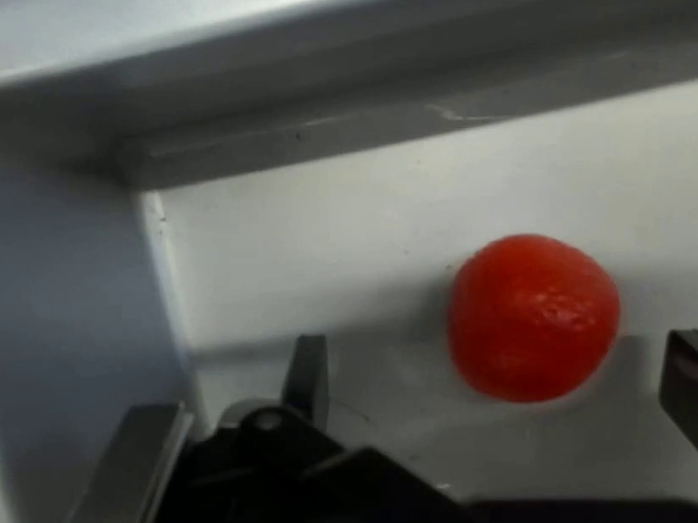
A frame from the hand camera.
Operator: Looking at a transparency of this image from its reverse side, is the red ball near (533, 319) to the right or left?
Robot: left
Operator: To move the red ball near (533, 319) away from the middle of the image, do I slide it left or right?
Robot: right
